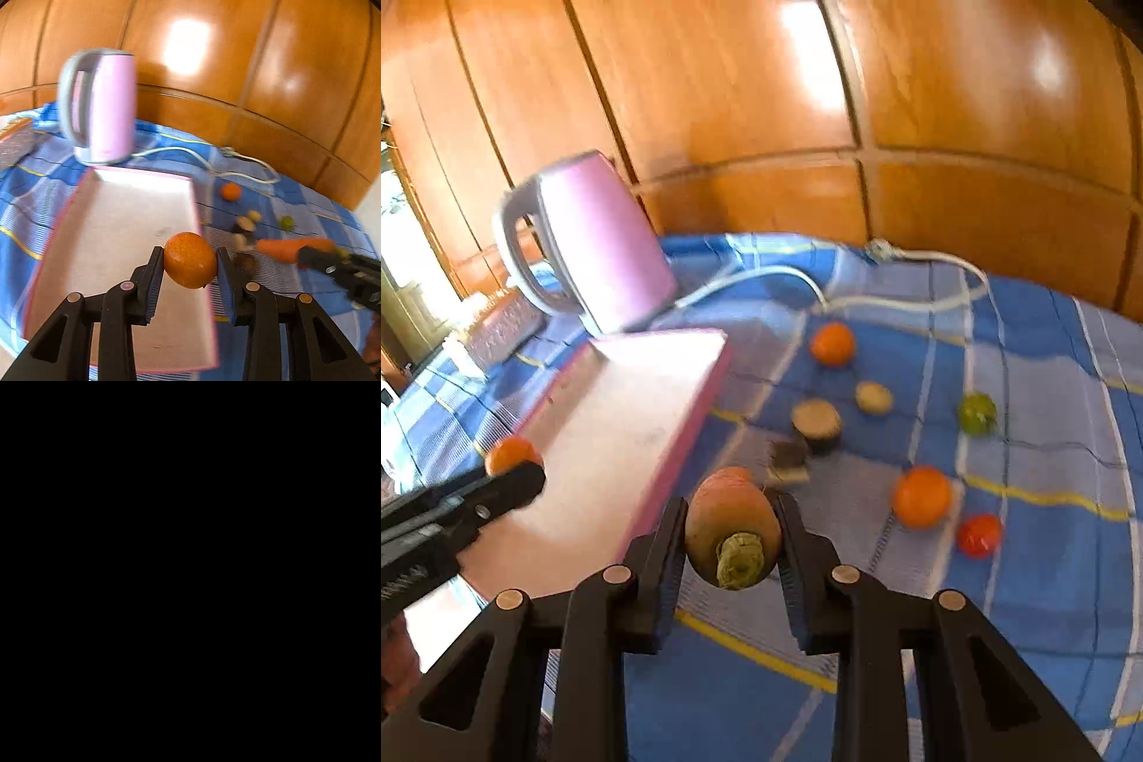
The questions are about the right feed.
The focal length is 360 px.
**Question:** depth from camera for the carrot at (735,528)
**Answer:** 3.7 in

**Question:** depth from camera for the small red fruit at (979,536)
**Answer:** 6.7 in

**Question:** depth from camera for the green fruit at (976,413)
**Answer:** 9.2 in

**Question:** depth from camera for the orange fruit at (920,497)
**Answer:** 7.5 in

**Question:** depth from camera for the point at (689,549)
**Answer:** 3.8 in

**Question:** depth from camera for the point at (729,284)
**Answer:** 18.8 in

